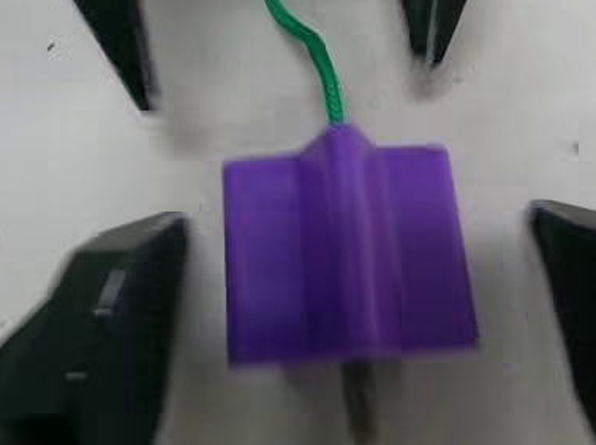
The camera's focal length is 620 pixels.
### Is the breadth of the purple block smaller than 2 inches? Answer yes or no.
Yes.

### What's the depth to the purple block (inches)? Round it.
About 3 inches.

